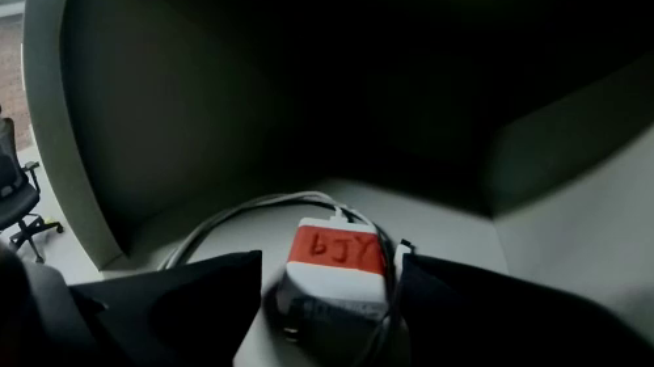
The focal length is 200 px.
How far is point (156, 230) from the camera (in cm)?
12.5
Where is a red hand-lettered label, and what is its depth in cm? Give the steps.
Pixel: (315, 245)
Edge pixels: (293, 242), (382, 254)
Apparent span = √((382 − 293)² + (254 − 242)²) = 90 px
True span ≈ 4.6 cm
Depth = focal length × true span ÷ apparent span = 200 × 4.6 ÷ 90 = 10.2 cm
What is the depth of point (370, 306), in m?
0.073
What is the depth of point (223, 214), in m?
0.155
